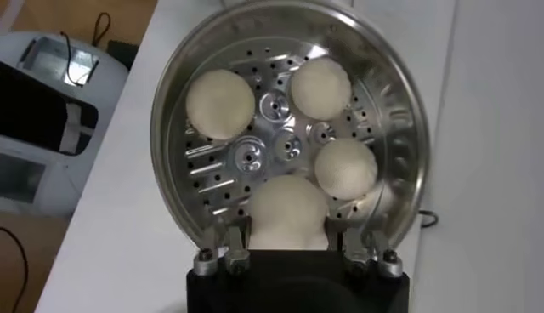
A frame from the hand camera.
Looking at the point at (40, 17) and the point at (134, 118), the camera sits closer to the point at (134, 118).
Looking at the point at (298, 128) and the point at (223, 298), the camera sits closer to the point at (223, 298).
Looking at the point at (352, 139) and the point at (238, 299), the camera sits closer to the point at (238, 299).
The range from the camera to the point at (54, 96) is 78.9 cm.
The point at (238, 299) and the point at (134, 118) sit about 40.5 cm from each other.
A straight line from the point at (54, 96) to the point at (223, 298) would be 93.2 cm long.
